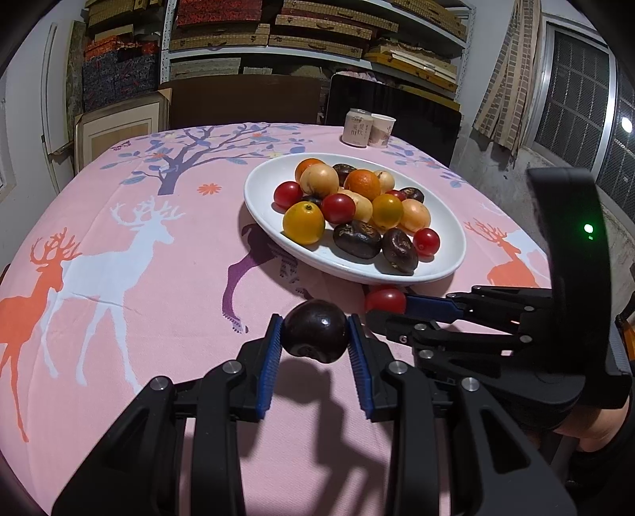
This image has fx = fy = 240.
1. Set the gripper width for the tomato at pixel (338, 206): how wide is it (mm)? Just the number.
30
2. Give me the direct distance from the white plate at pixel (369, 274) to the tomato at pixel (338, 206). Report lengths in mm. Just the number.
73
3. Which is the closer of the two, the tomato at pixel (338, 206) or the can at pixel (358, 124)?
tomato
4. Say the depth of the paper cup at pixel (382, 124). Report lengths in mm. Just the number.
518
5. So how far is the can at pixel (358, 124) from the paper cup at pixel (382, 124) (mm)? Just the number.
71
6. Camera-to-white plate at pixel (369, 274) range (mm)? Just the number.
166
